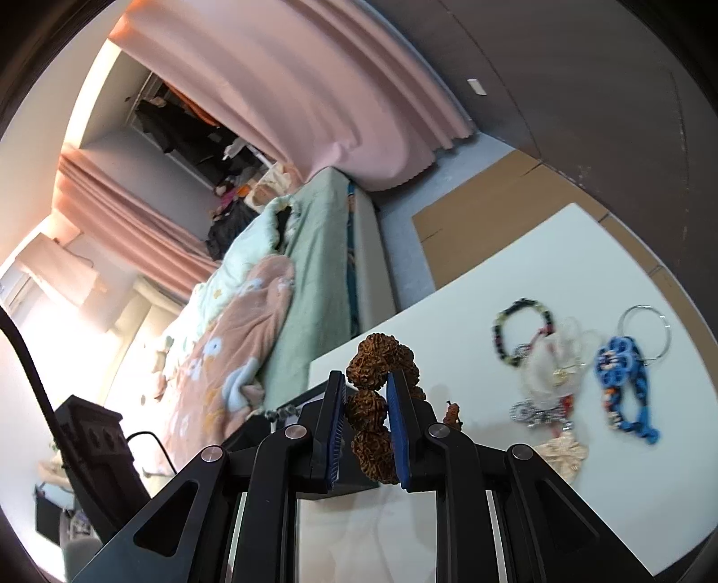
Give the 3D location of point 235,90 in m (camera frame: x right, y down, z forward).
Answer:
(-0.676, -1.161, 1.004)

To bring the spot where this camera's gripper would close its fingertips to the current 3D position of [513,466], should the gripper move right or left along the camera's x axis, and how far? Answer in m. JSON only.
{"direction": "right", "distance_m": 0.038}

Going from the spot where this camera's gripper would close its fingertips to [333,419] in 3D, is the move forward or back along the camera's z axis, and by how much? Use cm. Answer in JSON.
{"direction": "back", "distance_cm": 4.2}

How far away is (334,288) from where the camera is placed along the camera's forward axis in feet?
2.17

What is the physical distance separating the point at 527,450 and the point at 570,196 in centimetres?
103.4

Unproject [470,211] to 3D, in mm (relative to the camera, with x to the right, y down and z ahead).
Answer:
(455, -412, 1057)

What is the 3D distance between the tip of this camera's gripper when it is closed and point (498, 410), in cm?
14.7

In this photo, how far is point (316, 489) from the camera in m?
0.06

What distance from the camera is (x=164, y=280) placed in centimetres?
192.4

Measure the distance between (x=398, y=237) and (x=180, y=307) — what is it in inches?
81.19

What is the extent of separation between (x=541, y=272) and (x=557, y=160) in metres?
0.89

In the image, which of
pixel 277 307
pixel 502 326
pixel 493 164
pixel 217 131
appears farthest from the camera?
pixel 217 131

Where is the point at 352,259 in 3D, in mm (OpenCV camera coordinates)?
(-37, -166, 914)

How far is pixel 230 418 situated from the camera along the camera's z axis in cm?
44.3

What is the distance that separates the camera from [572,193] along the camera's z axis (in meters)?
0.70

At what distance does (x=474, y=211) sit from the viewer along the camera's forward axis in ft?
3.41

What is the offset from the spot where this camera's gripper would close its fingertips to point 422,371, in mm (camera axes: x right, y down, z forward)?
(62, 30, 157)

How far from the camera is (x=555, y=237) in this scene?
238 mm

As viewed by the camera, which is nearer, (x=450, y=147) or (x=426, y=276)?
(x=426, y=276)

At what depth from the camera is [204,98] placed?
1010mm

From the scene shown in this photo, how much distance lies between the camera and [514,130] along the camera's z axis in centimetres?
89.4

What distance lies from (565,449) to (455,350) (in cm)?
15.0

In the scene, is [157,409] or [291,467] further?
[157,409]

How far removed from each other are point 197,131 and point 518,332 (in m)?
2.47

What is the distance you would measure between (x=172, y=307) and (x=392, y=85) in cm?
244.4

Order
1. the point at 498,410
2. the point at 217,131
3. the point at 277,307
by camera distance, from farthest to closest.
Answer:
the point at 217,131
the point at 277,307
the point at 498,410

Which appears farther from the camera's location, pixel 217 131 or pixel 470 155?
pixel 217 131
